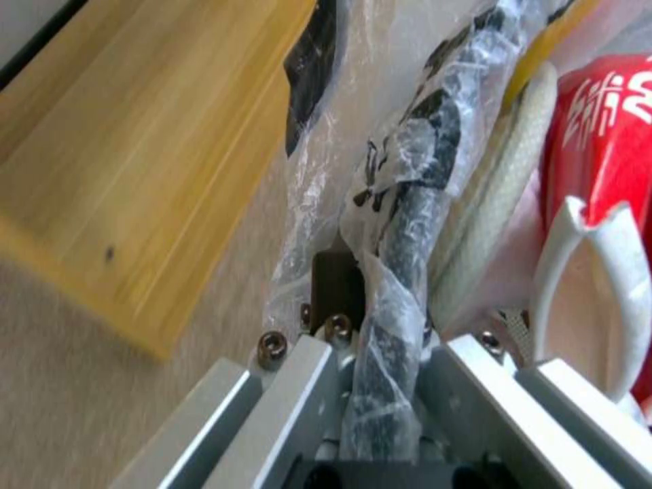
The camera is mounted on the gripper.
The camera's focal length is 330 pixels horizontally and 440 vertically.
the surface at (185, 347) camera range ... 430 mm
further back: the surface at (284, 393) or the surface at (224, 178) ... The surface at (224, 178)
depth to the surface at (140, 30) ... 548 mm
measured distance the surface at (140, 30) to the surface at (224, 178) ... 284 mm
the surface at (161, 39) depth from viewpoint ... 537 mm
